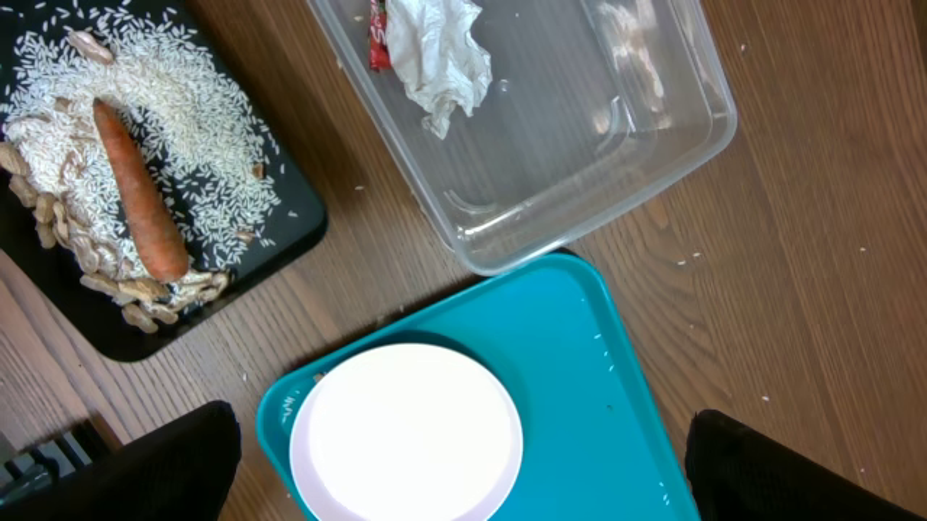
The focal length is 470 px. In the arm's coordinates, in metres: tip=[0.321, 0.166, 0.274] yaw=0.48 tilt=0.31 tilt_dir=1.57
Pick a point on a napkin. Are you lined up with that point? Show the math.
Napkin: pixel (442, 60)
Spot straight below the gripper: (411, 242)
Gap right in the image ≈ 0.019 m
Gap up in the image ≈ 0.124 m
Image right, in the arm's axes = (cos(yaw), sin(yaw)) = (cos(0.48), sin(0.48)) = (0.887, 0.462)
Image up, in the arm's axes = (-sin(yaw), cos(yaw)) = (-0.462, 0.887)
Move = gap right * image right + gap up * image up = 0.019 * (0.887, 0.462) + 0.124 * (-0.462, 0.887) = (-0.040, 0.119) m
Target = tip + move = (0.321, 0.166) + (-0.040, 0.119) = (0.281, 0.285) m
Length of the move = sqrt((-0.040)^2 + 0.119^2) = 0.126 m
Lined up (within 0.02 m)? 0.126 >= 0.02, so no
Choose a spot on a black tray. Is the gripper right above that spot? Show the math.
Black tray: pixel (268, 246)
Spot straight below the gripper: (411, 242)
Gap right in the image ≈ -0.105 m
Gap up in the image ≈ -0.001 m
Image right, in the arm's axes = (cos(yaw), sin(yaw)) = (cos(0.48), sin(0.48)) = (0.887, 0.462)
Image up, in the arm's axes = (-sin(yaw), cos(yaw)) = (-0.462, 0.887)
Move = gap right * image right + gap up * image up = -0.105 * (0.887, 0.462) + (-0.001) * (-0.462, 0.887) = (-0.093, -0.049) m
Target = tip + move = (0.321, 0.166) + (-0.093, -0.049) = (0.228, 0.117) m
Length of the move = sqrt((-0.093)^2 + (-0.049)^2) = 0.105 m
Lined up (within 0.02 m)? 0.105 >= 0.02, so no
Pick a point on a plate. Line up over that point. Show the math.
Plate: pixel (407, 436)
Spot straight below the gripper: (411, 242)
Gap right in the image ≈ -0.005 m
Gap up in the image ≈ -0.157 m
Image right, in the arm's axes = (cos(yaw), sin(yaw)) = (cos(0.48), sin(0.48)) = (0.887, 0.462)
Image up, in the arm's axes = (-sin(yaw), cos(yaw)) = (-0.462, 0.887)
Move = gap right * image right + gap up * image up = -0.005 * (0.887, 0.462) + (-0.157) * (-0.462, 0.887) = (0.068, -0.142) m
Target = tip + move = (0.321, 0.166) + (0.068, -0.142) = (0.389, 0.024) m
Length of the move = sqrt(0.068^2 + (-0.142)^2) = 0.157 m
Lined up to begin with (within 0.02 m)? 0.157 >= 0.02, so no
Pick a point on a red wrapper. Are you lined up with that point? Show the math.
Red wrapper: pixel (380, 36)
Spot straight below the gripper: (411, 242)
Gap right in the image ≈ -0.020 m
Gap up in the image ≈ 0.141 m
Image right, in the arm's axes = (cos(yaw), sin(yaw)) = (cos(0.48), sin(0.48)) = (0.887, 0.462)
Image up, in the arm's axes = (-sin(yaw), cos(yaw)) = (-0.462, 0.887)
Move = gap right * image right + gap up * image up = -0.020 * (0.887, 0.462) + 0.141 * (-0.462, 0.887) = (-0.083, 0.116) m
Target = tip + move = (0.321, 0.166) + (-0.083, 0.116) = (0.238, 0.282) m
Length of the move = sqrt((-0.083)^2 + 0.116^2) = 0.143 m
Lined up (within 0.02 m)? 0.143 >= 0.02, so no
